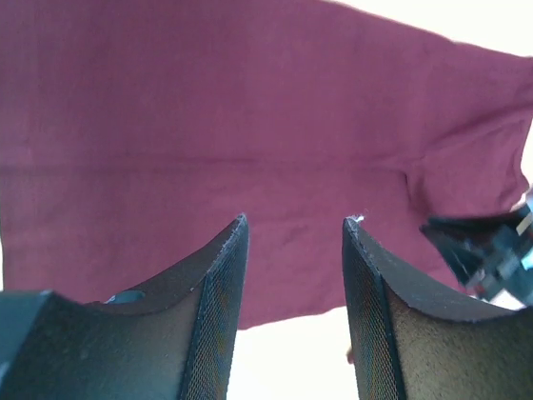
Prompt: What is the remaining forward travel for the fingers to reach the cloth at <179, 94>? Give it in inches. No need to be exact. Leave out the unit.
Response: 6

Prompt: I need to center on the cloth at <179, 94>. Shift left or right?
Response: left

